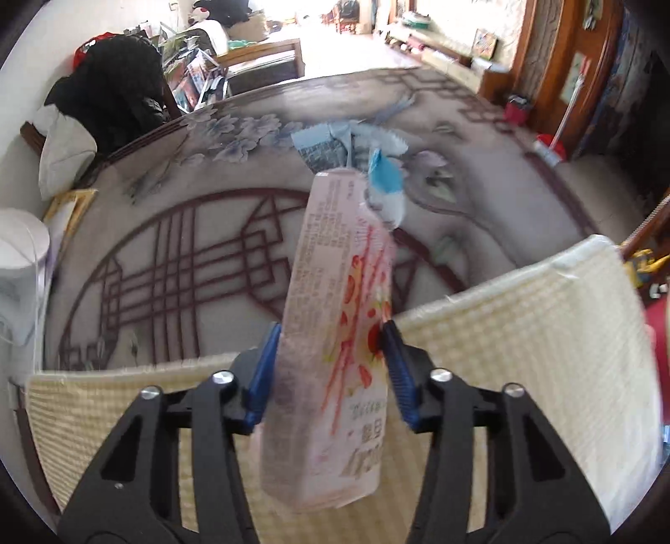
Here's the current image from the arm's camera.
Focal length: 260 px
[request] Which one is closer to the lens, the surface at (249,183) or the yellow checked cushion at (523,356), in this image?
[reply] The yellow checked cushion at (523,356).
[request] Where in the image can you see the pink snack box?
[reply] (335,335)
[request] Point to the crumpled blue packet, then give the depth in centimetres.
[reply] (331,145), 12.9 centimetres
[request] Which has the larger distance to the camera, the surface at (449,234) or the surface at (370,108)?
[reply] The surface at (370,108).
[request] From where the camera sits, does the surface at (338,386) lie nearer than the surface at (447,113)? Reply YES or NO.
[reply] YES.
